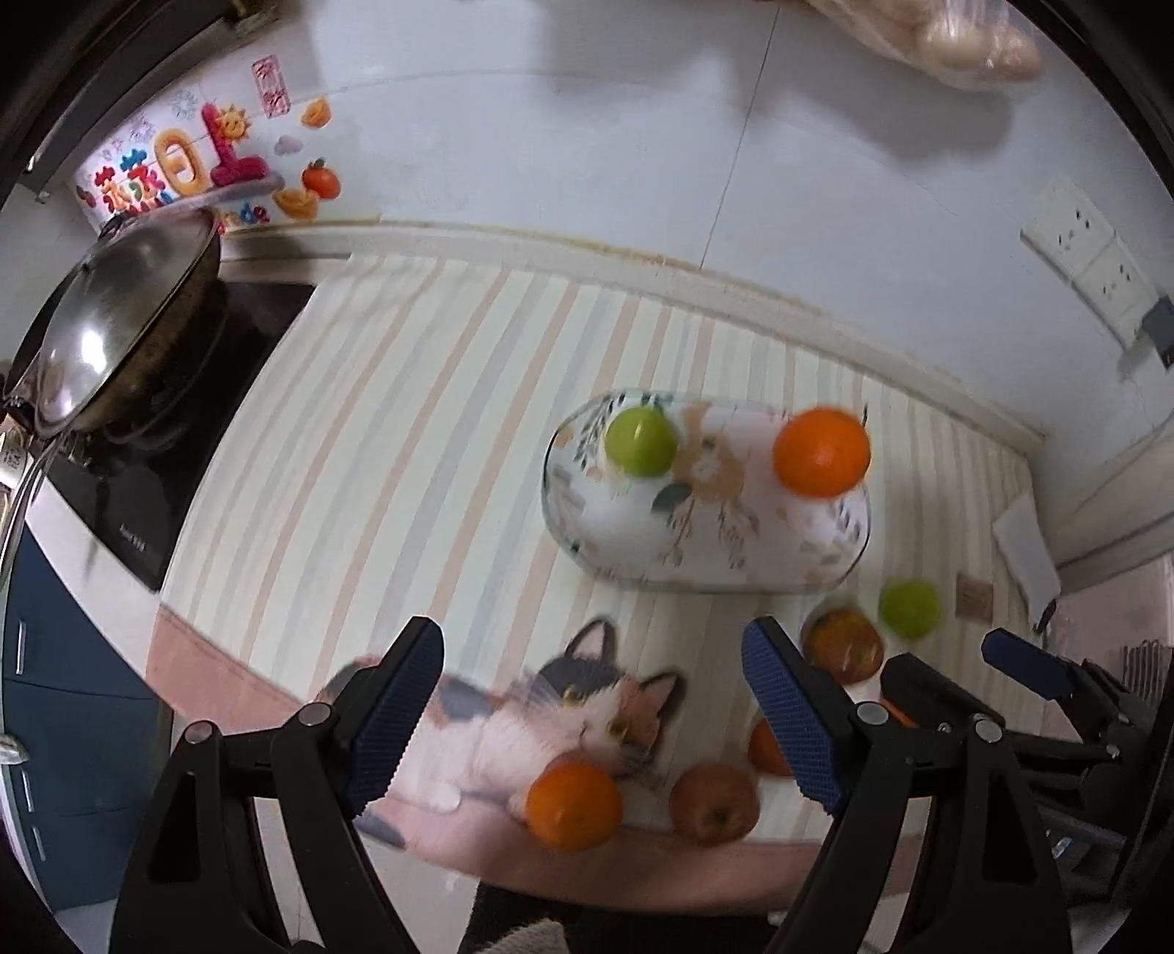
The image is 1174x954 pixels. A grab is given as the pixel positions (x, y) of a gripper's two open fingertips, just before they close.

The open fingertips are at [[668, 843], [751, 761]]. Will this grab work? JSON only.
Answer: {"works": true}

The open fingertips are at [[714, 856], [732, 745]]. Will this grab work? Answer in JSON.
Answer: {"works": true}

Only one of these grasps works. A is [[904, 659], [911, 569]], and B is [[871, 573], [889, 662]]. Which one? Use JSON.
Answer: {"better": "A", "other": "misses"}

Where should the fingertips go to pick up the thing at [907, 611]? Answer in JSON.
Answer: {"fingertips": [[900, 574], [911, 652]]}

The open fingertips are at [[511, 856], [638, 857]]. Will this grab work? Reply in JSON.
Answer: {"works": false, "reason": "misses"}

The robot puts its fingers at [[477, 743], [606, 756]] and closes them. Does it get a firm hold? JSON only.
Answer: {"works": false, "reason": "slips"}

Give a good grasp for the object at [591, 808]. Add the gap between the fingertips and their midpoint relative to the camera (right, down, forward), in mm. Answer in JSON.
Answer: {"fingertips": [[512, 804], [635, 796]], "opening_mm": 84, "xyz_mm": [-10, 208, 257]}

